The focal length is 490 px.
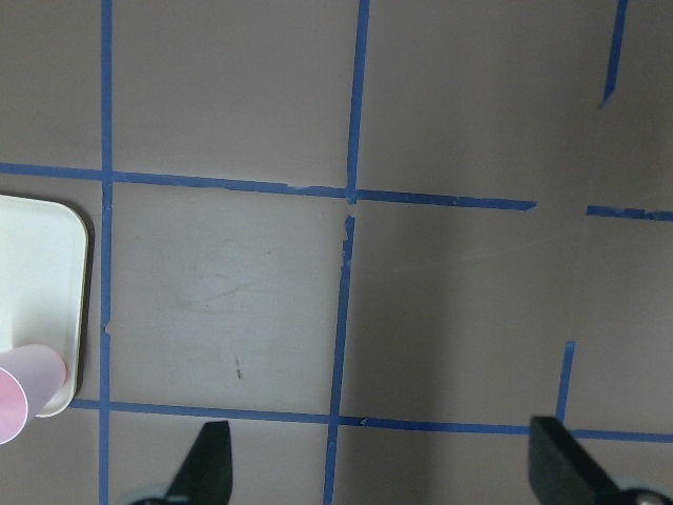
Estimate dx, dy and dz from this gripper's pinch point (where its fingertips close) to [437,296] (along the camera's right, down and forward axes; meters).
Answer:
(0.089, -0.015, 0.341)

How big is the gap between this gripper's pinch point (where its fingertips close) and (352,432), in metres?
0.385

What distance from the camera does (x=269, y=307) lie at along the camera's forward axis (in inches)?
19.69

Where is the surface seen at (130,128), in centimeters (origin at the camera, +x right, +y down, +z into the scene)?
(-20.2, -12.2, 47.2)

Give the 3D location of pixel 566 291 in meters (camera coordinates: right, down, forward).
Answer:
(0.234, 0.039, 0.503)

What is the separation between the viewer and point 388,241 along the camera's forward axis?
492mm

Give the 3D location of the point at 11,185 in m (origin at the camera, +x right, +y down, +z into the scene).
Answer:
(-0.323, -0.068, 0.478)

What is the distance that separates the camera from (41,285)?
0.490 meters

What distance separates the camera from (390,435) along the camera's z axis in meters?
0.522

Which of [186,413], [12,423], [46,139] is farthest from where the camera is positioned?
[186,413]

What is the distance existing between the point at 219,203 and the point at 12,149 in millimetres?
206

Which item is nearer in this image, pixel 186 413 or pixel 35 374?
pixel 35 374

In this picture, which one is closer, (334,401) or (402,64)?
(402,64)

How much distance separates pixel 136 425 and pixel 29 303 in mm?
166

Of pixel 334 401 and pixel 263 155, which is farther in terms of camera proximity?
pixel 334 401

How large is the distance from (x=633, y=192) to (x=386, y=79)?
0.272 meters

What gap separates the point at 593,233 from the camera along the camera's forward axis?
0.494m

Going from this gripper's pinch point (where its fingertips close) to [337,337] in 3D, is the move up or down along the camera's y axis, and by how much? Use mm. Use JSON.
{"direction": "down", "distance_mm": 28}

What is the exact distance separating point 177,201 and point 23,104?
0.559 feet

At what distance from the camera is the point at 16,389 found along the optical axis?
46.1cm

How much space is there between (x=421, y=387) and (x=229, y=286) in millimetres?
226

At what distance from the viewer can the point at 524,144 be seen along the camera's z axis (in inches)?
18.89

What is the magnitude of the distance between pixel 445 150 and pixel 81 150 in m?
0.355

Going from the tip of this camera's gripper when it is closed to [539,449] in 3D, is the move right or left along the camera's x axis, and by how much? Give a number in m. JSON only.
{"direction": "right", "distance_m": 0.044}

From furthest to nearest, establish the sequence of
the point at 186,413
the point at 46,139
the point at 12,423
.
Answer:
the point at 186,413
the point at 46,139
the point at 12,423

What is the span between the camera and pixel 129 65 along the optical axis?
0.463m

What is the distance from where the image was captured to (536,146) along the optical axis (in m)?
0.480
